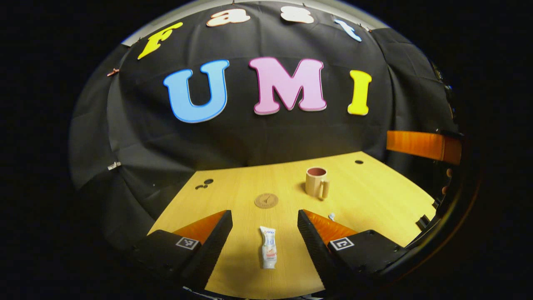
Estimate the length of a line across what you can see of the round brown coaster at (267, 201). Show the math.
Actual span ≈ 8.8 cm
Opposite edges: (254, 203), (278, 198)
Span in the image = sqrt((278 - 254)^2 + (203 - 198)^2) = 25 px
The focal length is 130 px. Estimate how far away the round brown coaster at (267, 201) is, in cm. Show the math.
Distance = focal length * actual span / span in the image = 130 * 8.8 / 25 = 45.8 cm
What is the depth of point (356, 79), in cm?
49.1
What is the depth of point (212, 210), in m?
0.413
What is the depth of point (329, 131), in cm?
64.1
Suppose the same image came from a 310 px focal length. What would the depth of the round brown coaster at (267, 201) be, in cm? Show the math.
Distance = focal length * actual span / span in the image = 310 * 8.8 / 25 = 109.1 cm
